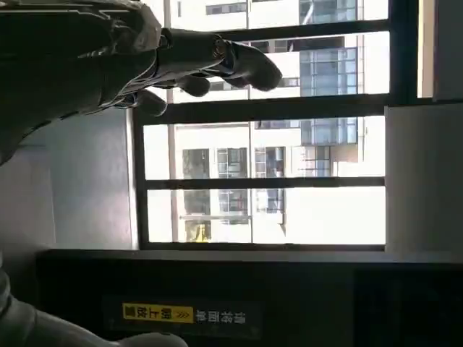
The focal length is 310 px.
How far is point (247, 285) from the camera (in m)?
0.374
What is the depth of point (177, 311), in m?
0.388
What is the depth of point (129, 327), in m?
0.398
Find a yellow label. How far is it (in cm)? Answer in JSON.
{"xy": [166, 314], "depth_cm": 39.1}
